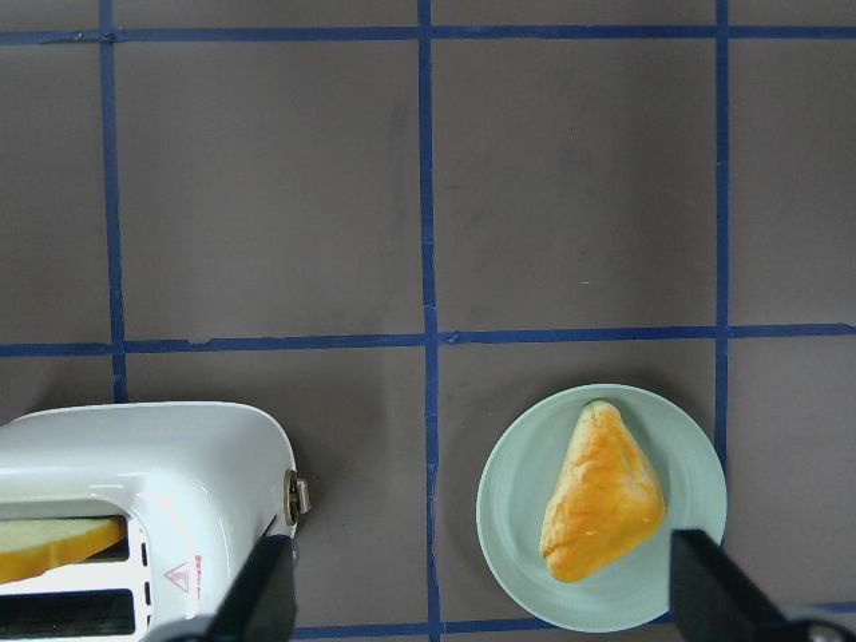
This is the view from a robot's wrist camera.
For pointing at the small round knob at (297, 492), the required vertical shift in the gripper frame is down.
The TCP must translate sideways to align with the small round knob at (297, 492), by 11.1 centimetres left.
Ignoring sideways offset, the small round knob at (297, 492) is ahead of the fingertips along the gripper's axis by 28.8 centimetres.
